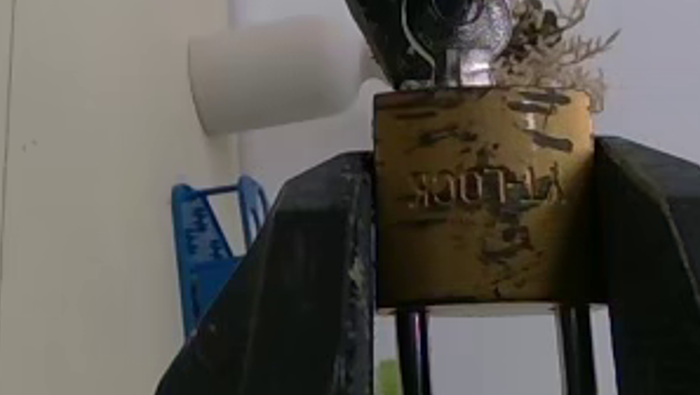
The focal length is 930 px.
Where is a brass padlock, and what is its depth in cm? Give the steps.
Pixel: (482, 168)
Endpoints: (480, 88), (488, 302)
Span in the image = sqrt((488 - 480)**2 + (302 - 88)**2) = 214 px
Real span ~ 2.2 cm
Distance = focal length * real span / span in the image = 930 * 2.2 / 214 = 9.6 cm
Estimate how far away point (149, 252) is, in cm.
44.7
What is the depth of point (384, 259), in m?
0.096
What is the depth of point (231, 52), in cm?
57.2
